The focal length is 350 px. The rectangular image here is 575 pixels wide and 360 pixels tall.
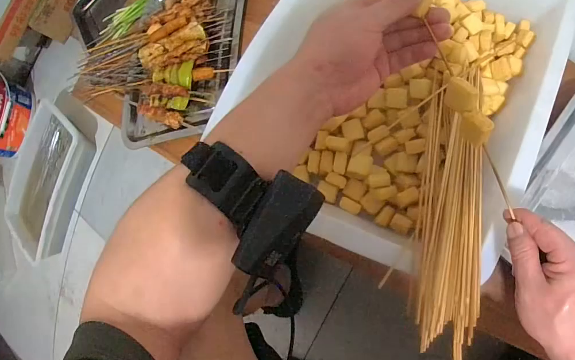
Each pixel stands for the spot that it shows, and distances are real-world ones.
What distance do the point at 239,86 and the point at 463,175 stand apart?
25.1 cm

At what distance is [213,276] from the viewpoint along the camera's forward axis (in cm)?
24.0

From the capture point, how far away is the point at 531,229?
0.226 m

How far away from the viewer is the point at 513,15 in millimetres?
396

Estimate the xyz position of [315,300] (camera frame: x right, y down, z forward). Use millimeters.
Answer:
(54, 256, 729)

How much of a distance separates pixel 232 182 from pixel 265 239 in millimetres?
44

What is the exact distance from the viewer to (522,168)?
288 mm

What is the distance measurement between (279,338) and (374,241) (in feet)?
1.719

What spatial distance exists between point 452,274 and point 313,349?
0.521 m

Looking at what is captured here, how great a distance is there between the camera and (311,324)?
718 mm

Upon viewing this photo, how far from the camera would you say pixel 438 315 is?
26.7cm

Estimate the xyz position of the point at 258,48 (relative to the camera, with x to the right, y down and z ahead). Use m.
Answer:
(-0.041, -0.144, 0.374)

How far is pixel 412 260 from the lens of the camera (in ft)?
0.975

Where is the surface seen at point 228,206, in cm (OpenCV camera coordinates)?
(-4.1, 1.6, 24.0)

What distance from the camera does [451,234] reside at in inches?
11.71

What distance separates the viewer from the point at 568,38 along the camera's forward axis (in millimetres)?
291
